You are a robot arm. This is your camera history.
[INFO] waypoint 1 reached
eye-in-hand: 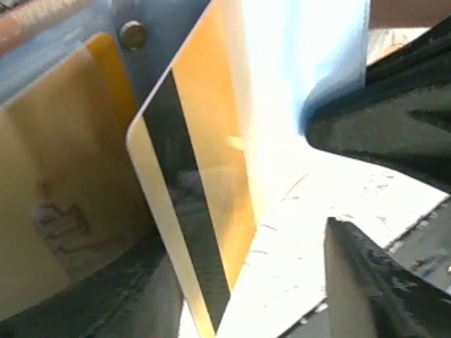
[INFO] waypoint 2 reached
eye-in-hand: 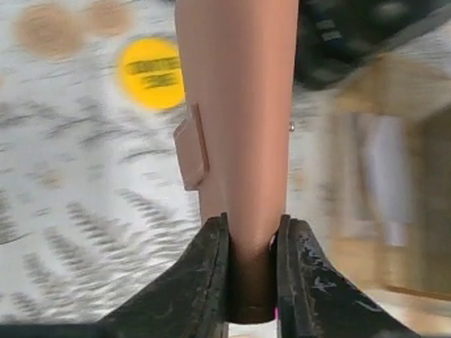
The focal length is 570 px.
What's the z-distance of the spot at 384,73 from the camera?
roughly 16.3 inches

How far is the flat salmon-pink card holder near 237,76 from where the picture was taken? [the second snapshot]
roughly 5.0 inches

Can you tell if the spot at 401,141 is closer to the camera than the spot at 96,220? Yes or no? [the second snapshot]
no

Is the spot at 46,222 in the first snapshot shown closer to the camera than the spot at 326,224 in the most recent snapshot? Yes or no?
yes

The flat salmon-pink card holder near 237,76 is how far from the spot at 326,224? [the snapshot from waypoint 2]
roughly 11.1 inches

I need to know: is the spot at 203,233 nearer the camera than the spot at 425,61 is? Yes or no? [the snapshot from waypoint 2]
yes

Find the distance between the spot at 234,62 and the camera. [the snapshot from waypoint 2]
roughly 5.1 inches

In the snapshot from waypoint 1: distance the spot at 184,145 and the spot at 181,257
roughly 1.0 inches

